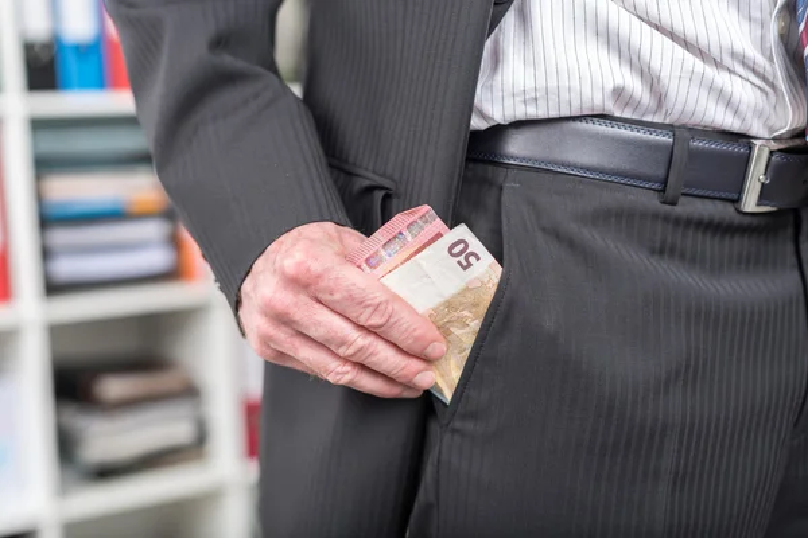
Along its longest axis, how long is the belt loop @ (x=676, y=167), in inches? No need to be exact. About 2 in
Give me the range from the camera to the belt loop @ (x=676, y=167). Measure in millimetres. About 973 mm
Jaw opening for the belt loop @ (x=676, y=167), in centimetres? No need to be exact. About 1 cm
